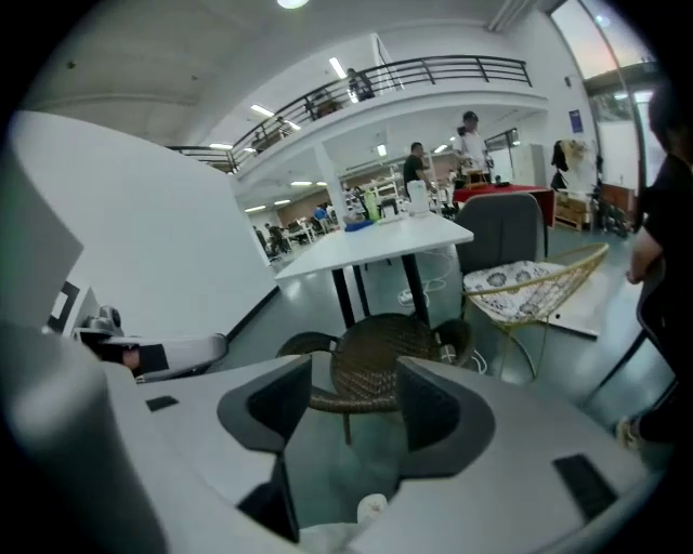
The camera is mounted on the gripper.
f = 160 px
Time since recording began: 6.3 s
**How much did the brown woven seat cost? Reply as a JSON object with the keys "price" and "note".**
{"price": null, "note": "The price can't be told from a photo."}

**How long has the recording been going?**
6.3 seconds

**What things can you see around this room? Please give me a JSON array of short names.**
["white table", "brown woven chair", "gold-framed chair", "patterned cushion", "dark grey chair", "red-covered table", "people", "balcony railing", "ceiling lights", "gripper jaws"]

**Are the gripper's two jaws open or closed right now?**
The jaws are open, with a gap between them.

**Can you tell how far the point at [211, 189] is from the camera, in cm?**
About 153.2 centimetres

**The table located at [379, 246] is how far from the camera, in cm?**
About 54.4 centimetres

